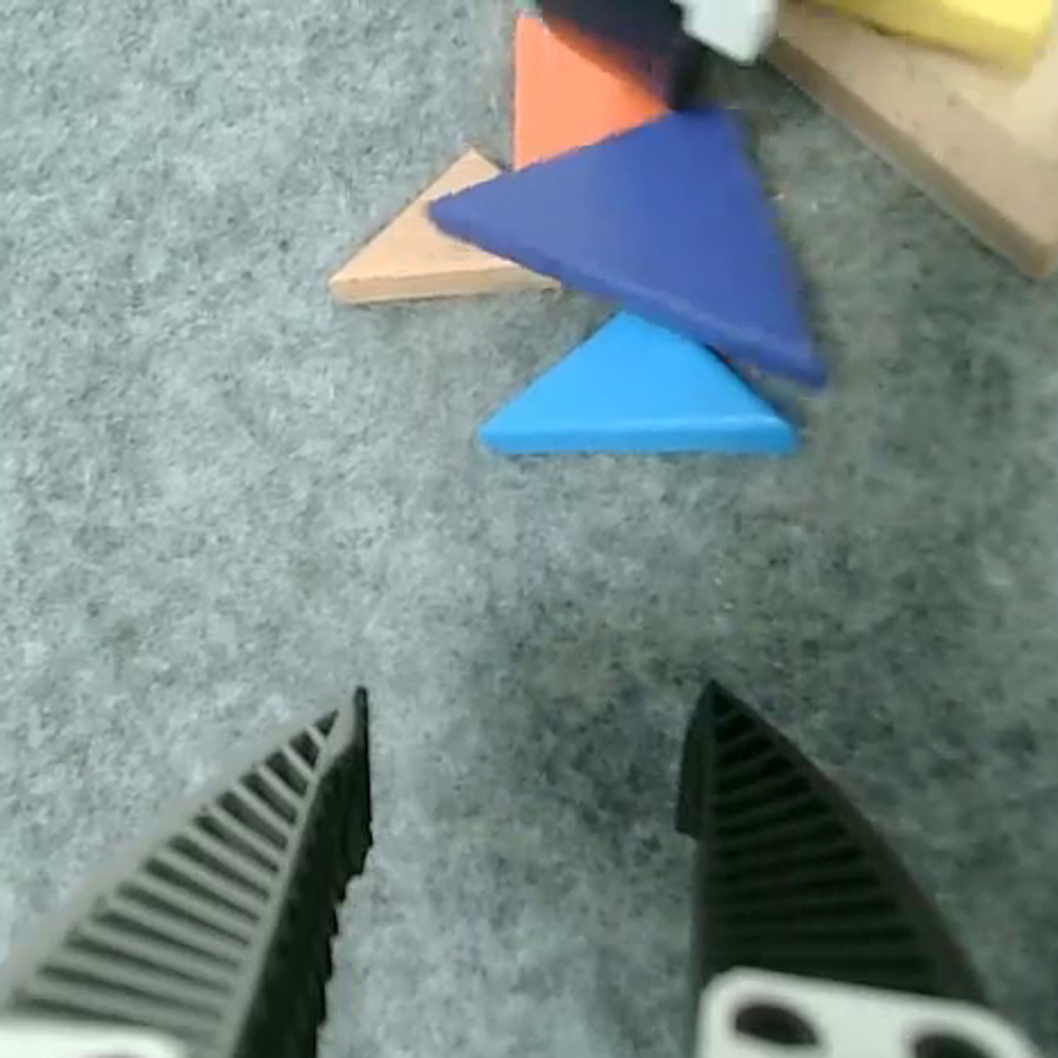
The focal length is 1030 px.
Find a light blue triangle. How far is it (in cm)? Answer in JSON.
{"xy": [641, 400], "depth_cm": 14.0}
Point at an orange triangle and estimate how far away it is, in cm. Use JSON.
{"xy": [573, 89], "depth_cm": 15.8}
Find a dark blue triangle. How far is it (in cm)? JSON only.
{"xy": [652, 214], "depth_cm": 14.1}
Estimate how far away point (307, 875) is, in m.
0.095
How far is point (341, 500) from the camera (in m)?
0.161
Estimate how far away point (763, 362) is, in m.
0.134
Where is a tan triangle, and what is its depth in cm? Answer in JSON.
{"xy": [414, 259], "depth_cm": 16.2}
